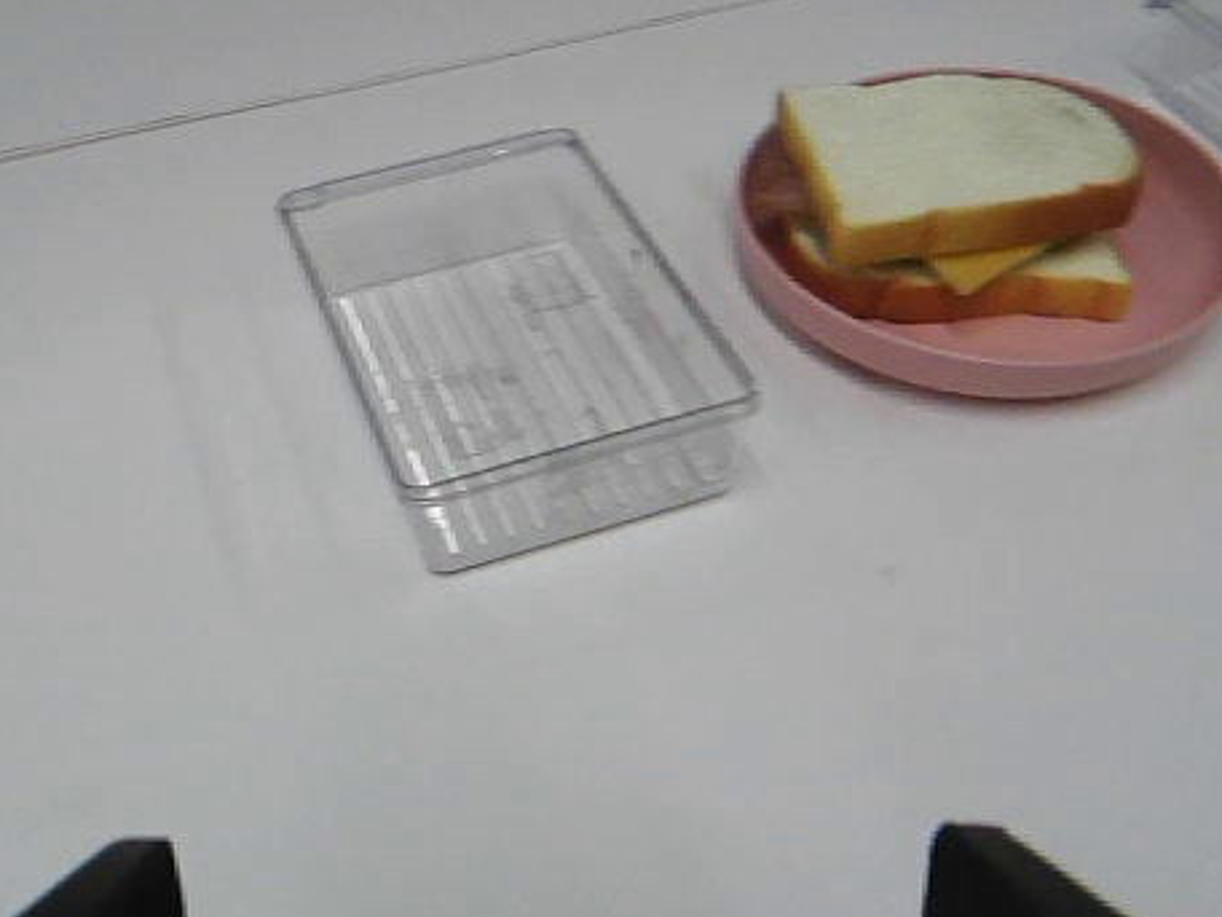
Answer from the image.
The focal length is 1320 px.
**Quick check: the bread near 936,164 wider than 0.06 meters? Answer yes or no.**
yes

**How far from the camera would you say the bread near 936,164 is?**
~0.535 meters

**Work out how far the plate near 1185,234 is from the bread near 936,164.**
~0.119 meters

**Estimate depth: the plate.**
~0.564 meters

